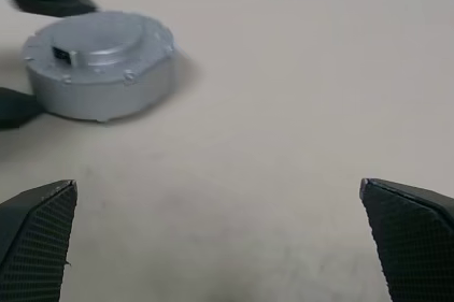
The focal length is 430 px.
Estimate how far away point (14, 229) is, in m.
0.071
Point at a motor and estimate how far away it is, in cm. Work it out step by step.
Position in the image: (102, 65)
Endpoints: (28, 81), (177, 51)
Span in the image = √((177 − 28)² + (81 − 51)²) = 152 px
Physical span ≈ 9.1 cm
Distance from the camera = focal length × physical span / span in the image = 430 × 9.1 / 152 = 25.7 cm
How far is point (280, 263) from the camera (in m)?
0.173
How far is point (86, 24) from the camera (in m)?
0.268
